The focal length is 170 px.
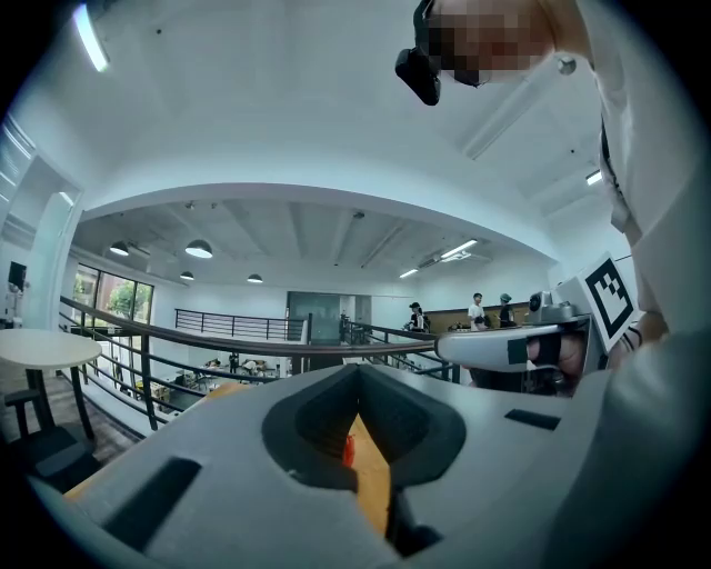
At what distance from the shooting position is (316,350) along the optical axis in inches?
41.29

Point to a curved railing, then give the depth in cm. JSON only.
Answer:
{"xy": [223, 343], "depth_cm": 91.2}

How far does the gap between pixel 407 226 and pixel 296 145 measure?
3.496 m

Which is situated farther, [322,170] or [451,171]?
[451,171]

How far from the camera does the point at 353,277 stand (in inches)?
260.79

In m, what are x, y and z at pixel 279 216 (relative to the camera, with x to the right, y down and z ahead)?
(-1.976, -1.725, 3.978)

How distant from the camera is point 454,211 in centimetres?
152.1

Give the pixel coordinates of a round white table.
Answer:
(38, 348)

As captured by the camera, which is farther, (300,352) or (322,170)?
(322,170)

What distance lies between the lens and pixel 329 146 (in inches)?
52.99

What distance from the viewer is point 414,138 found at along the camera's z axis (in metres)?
1.683

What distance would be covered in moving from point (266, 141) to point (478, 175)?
2.722 metres

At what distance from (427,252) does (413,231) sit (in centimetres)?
161.1

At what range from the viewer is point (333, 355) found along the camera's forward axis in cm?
106.7

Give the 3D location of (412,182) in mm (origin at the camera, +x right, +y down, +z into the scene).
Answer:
(558, -982, 1467)

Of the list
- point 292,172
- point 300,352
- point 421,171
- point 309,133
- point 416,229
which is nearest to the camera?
point 300,352

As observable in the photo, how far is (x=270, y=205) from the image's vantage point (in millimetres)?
3519

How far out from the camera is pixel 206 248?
2.426 metres

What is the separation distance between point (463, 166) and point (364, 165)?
1.566 meters
